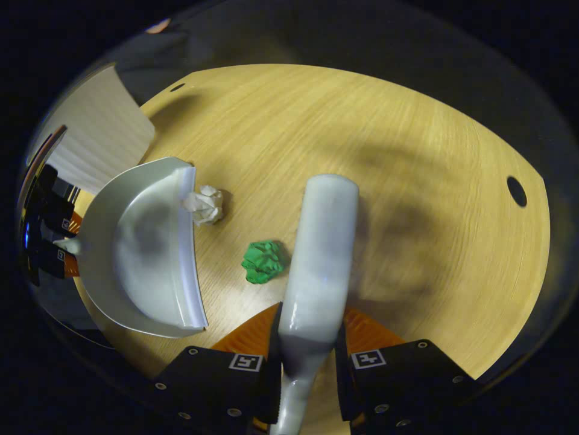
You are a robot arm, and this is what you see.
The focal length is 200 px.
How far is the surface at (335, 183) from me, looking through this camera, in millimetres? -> 111
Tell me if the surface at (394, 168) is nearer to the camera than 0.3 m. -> yes
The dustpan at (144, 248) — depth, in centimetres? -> 18
